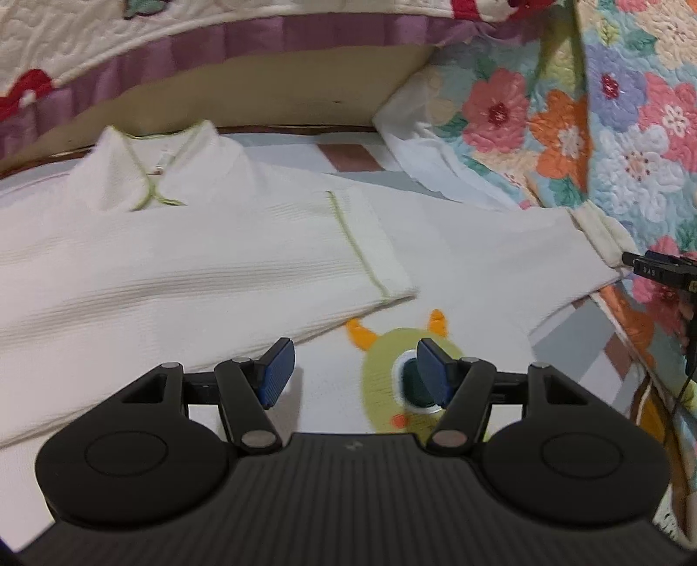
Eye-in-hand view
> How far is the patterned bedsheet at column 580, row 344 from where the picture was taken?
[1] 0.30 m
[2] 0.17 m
1
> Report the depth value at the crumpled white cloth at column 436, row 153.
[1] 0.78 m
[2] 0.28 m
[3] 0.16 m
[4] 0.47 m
4
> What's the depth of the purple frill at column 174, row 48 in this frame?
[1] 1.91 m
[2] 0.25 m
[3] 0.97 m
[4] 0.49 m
2
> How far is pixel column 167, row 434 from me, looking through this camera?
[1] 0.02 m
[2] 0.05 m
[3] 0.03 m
2
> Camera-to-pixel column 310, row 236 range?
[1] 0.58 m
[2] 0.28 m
2
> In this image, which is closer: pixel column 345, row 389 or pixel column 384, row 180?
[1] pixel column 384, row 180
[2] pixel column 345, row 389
2
